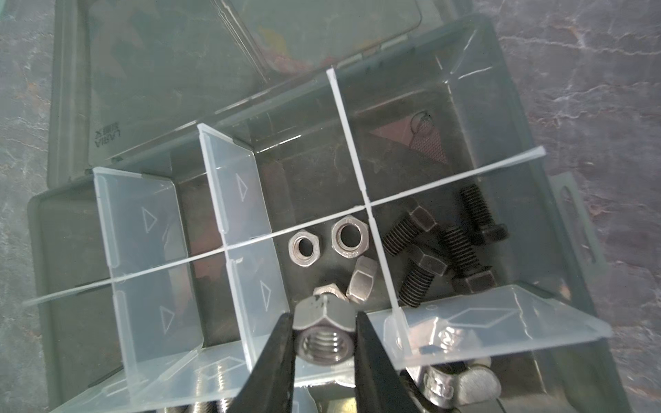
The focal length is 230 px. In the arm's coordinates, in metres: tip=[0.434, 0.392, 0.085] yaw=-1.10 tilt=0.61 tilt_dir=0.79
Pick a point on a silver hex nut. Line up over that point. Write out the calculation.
Silver hex nut: pixel (326, 339)
Going straight down, the gripper lands at: (322, 329)
Error right in the image ≈ 0.004 m
Error up in the image ≈ 0.000 m
Image right, in the arm's axes = (cos(yaw), sin(yaw)) = (cos(-1.10), sin(-1.10)) = (0.454, -0.891)
Image up, in the arm's axes = (-sin(yaw), cos(yaw)) = (0.891, 0.454)
Move = error right * image right + error up * image up = 0.004 * (0.454, -0.891) + 0.000 * (0.891, 0.454) = (0.002, -0.004) m
Goal = tip + move = (0.434, 0.392) + (0.002, -0.004) = (0.436, 0.388) m
Distance to move = sqrt(0.002^2 + (-0.004)^2) = 0.004 m
Already lined up (within 0.02 m)? 0.004 < 0.02, so yes
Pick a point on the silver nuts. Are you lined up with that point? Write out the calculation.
Silver nuts: pixel (303, 250)
Going straight down, the gripper lands at: (322, 329)
Error right in the image ≈ -0.026 m
Error up in the image ≈ 0.023 m
Image right, in the arm's axes = (cos(yaw), sin(yaw)) = (cos(-1.10), sin(-1.10)) = (0.454, -0.891)
Image up, in the arm's axes = (-sin(yaw), cos(yaw)) = (0.891, 0.454)
Move = error right * image right + error up * image up = -0.026 * (0.454, -0.891) + 0.023 * (0.891, 0.454) = (0.009, 0.034) m
Goal = tip + move = (0.434, 0.392) + (0.009, 0.034) = (0.443, 0.426) m
Distance to move = sqrt(0.009^2 + 0.034^2) = 0.035 m
Lined up (within 0.02 m)? 0.035 >= 0.02, so no
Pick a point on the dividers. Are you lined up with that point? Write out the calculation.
Dividers: pixel (236, 186)
Going straight down, the gripper lands at: (322, 329)
Error right in the image ≈ -0.058 m
Error up in the image ≈ 0.062 m
Image right, in the arm's axes = (cos(yaw), sin(yaw)) = (cos(-1.10), sin(-1.10)) = (0.454, -0.891)
Image up, in the arm's axes = (-sin(yaw), cos(yaw)) = (0.891, 0.454)
Move = error right * image right + error up * image up = -0.058 * (0.454, -0.891) + 0.062 * (0.891, 0.454) = (0.029, 0.080) m
Goal = tip + move = (0.434, 0.392) + (0.029, 0.080) = (0.463, 0.472) m
Distance to move = sqrt(0.029^2 + 0.080^2) = 0.085 m
Lined up (within 0.02 m)? 0.085 >= 0.02, so no
